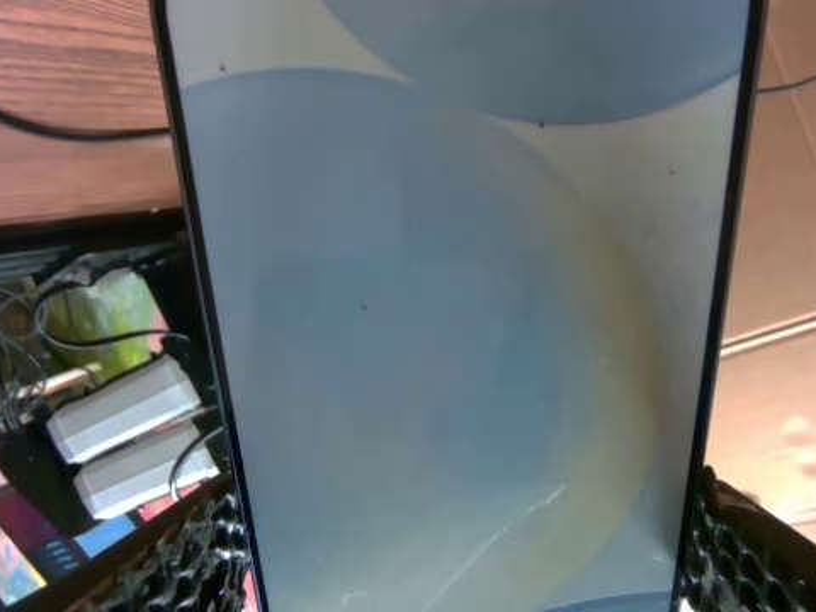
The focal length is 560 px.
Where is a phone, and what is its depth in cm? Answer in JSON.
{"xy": [463, 158], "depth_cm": 7.3}
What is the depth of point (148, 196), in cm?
40.4
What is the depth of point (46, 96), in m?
0.242
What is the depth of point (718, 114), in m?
0.071
